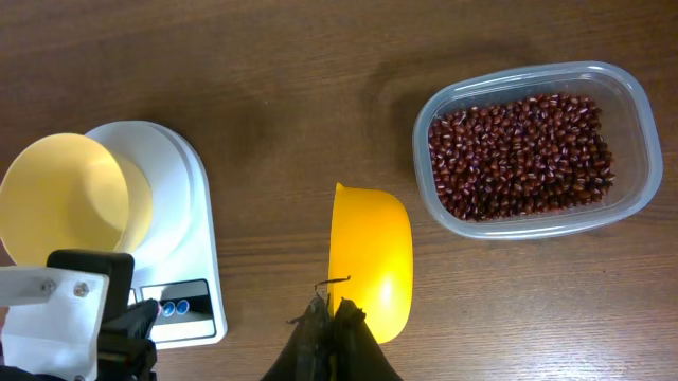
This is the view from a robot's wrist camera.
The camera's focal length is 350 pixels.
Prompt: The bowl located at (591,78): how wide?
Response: 6.5 inches

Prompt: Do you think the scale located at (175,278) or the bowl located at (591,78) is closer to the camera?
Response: the bowl

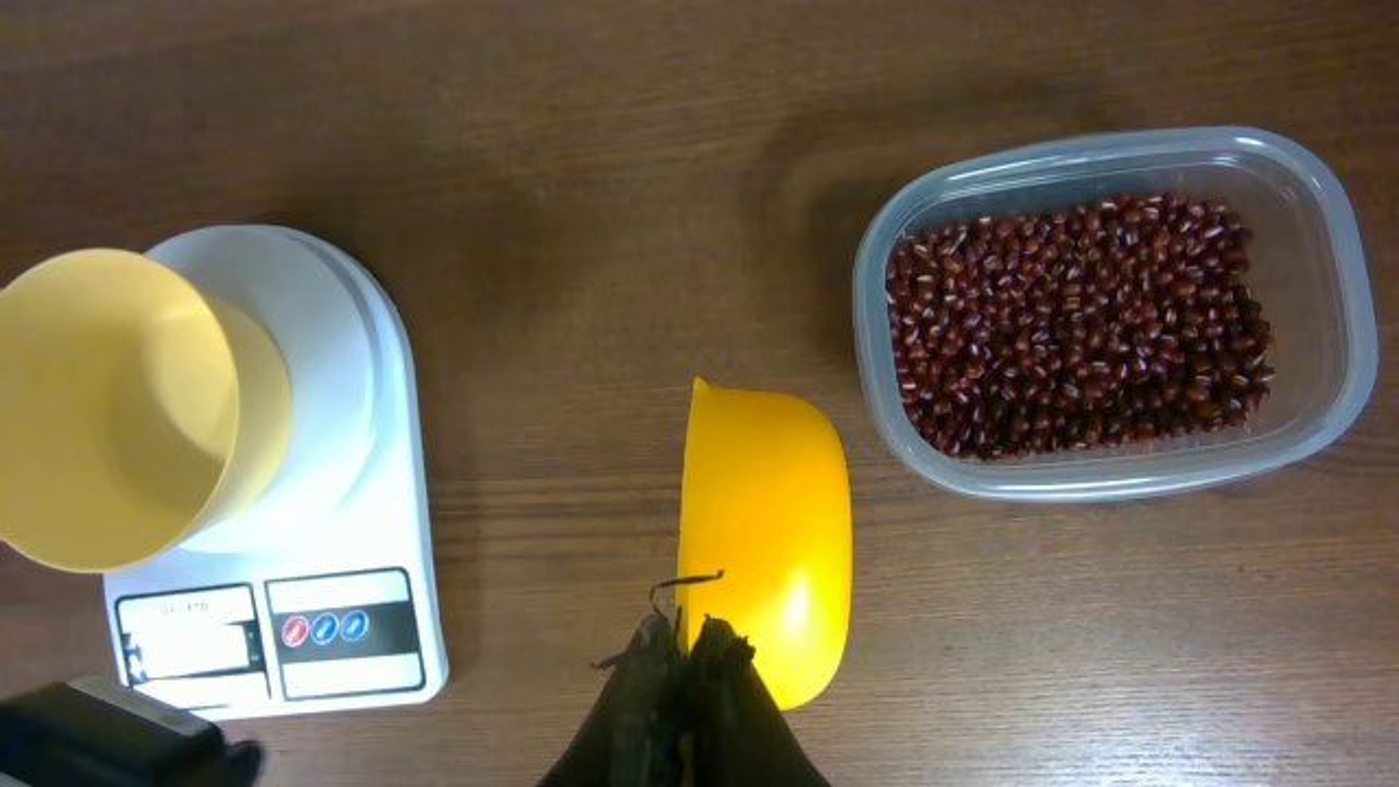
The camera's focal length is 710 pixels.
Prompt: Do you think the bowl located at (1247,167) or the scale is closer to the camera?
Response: the bowl

